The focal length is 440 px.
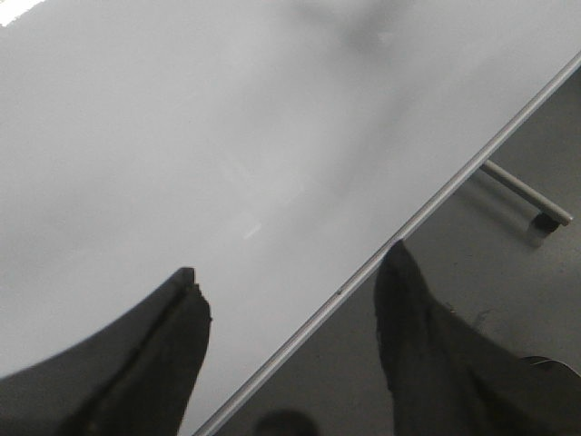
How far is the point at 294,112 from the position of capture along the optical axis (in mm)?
370

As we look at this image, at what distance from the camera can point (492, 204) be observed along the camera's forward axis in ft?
4.143

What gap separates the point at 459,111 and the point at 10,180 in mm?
411

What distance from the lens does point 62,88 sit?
27.6cm

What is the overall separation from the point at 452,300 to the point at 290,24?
0.984 meters

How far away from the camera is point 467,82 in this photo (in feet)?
1.535

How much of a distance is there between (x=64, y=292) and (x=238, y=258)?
0.132 metres

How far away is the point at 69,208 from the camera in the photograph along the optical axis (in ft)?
0.980

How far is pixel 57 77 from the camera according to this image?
0.273m

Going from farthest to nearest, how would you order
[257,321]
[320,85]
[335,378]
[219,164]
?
[335,378] > [257,321] > [320,85] > [219,164]

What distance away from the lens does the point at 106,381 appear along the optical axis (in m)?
0.072

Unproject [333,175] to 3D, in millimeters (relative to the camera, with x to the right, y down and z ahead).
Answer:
(39, -20, 410)

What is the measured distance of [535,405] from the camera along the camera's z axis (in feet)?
0.212

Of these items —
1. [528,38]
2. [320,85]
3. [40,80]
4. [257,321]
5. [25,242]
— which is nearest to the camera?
[40,80]

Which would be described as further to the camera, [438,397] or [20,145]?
[20,145]

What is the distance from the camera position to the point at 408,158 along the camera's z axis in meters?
0.454

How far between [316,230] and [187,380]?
1.040 feet

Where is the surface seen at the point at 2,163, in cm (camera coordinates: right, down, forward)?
(-17.4, -2.1, 27.0)

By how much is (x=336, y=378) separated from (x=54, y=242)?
0.925 m

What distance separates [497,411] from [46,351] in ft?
1.085

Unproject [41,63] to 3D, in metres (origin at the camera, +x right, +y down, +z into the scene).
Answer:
(-0.148, -0.080, 0.266)

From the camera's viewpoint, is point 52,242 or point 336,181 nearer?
point 52,242

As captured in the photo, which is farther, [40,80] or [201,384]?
[201,384]
